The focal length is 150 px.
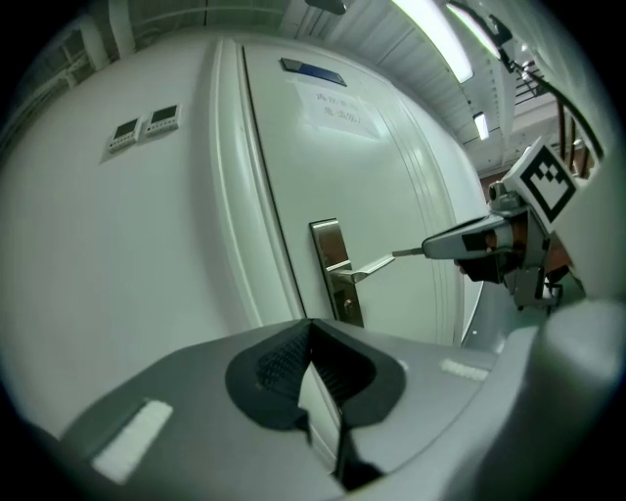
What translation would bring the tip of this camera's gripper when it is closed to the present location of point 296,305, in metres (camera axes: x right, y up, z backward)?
(-0.040, -0.058, -0.171)

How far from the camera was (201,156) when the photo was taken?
21.9 centimetres

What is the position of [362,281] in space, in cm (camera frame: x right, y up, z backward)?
(12.1, -7.8, -34.9)

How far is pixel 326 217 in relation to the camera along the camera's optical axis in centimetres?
32.1

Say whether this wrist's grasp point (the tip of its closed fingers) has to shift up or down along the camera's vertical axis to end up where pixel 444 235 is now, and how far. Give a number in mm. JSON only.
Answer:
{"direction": "up", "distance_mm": 70}

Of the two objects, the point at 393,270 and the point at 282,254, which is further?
the point at 393,270

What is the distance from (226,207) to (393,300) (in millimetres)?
475

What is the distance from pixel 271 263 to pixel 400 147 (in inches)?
27.20

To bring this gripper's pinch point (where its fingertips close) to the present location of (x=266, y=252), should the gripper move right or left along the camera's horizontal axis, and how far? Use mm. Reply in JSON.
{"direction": "left", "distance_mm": 92}

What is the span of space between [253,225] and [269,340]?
0.718 ft

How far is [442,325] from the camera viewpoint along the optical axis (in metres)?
0.56

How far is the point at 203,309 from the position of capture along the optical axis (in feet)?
0.69

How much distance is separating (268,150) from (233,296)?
0.30m

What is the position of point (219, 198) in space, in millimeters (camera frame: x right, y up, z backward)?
(-156, 86, -216)

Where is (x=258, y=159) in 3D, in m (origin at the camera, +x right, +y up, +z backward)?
(-0.113, 0.187, -0.270)

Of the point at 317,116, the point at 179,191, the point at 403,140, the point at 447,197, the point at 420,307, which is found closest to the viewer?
the point at 179,191

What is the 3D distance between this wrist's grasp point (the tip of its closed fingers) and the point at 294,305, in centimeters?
18.3

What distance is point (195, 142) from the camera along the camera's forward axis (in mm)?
214

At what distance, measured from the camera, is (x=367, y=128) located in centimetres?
42.5

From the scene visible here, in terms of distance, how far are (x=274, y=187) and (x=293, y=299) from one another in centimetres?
22.7

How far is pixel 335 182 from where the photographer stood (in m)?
0.34

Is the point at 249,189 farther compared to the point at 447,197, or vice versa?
the point at 447,197

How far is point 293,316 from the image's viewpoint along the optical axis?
0.901 ft

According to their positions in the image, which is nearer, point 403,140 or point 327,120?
point 327,120

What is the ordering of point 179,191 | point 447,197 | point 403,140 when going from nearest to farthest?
point 179,191
point 403,140
point 447,197

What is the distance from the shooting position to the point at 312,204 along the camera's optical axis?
30.9 cm

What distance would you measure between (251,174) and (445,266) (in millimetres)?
859
